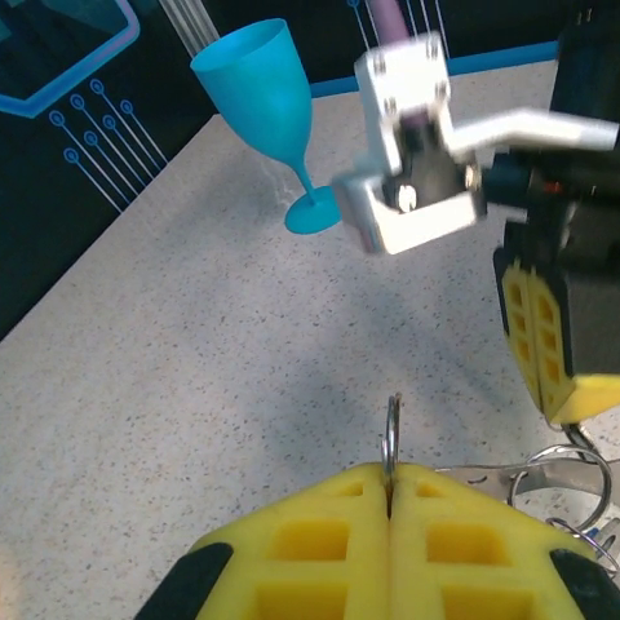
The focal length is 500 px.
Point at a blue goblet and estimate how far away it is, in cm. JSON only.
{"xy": [261, 91], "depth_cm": 38.1}
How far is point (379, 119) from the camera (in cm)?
12.5
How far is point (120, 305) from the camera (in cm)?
50.7
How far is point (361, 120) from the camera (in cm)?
60.7
